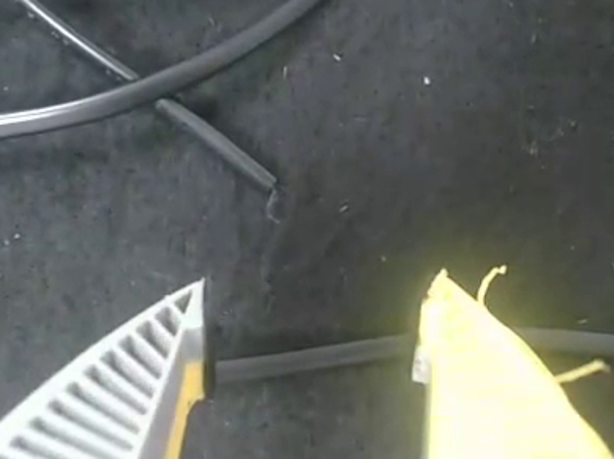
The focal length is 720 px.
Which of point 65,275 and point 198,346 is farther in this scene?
point 65,275

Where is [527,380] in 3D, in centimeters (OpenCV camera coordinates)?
(3.2, 2.2, 10.6)

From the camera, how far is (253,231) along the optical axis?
0.150 metres

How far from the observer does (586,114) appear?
0.152m

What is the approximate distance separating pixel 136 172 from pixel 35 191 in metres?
0.022

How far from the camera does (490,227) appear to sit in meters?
0.152

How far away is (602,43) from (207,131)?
0.085m

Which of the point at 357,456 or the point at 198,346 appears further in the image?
the point at 357,456

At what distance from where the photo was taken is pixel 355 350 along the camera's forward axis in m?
0.152

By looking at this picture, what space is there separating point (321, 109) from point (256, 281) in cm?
3.9

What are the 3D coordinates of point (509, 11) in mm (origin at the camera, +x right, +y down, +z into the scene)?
(42, -46, 151)

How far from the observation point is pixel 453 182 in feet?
0.497

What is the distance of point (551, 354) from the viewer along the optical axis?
0.500ft

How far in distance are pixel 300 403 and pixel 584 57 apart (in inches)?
3.69

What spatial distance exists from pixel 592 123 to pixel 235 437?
0.326 ft

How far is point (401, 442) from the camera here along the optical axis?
6.02 inches

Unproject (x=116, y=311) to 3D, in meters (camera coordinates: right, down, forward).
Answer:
(-0.040, 0.017, 0.150)

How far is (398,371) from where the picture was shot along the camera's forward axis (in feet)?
0.500

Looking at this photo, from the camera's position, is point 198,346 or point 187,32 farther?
point 187,32

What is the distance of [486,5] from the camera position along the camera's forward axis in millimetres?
151
